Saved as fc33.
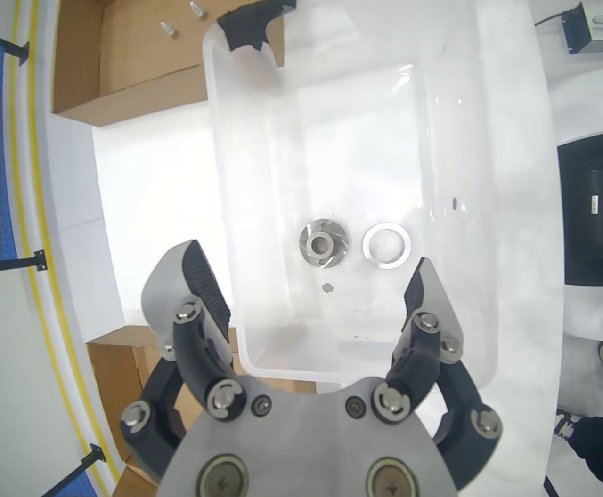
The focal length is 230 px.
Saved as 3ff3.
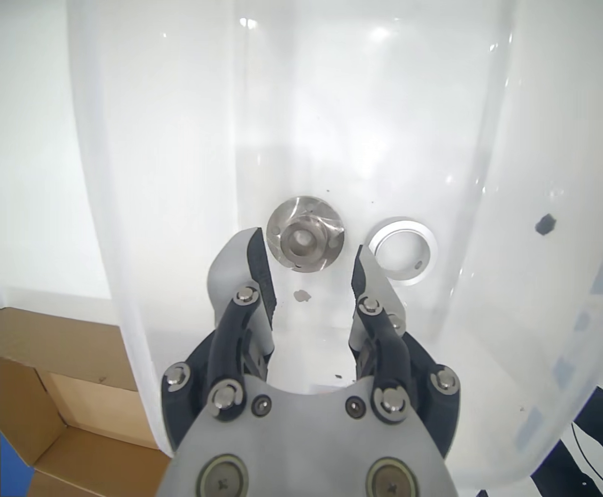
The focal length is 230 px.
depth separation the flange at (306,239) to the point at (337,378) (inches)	1.8
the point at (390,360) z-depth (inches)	2.8
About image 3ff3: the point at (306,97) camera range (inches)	5.8
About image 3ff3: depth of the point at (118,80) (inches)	5.9
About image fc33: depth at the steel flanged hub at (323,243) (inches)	10.2
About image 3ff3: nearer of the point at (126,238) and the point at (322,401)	point at (322,401)
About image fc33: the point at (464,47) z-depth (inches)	8.0
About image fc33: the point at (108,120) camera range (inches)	12.6
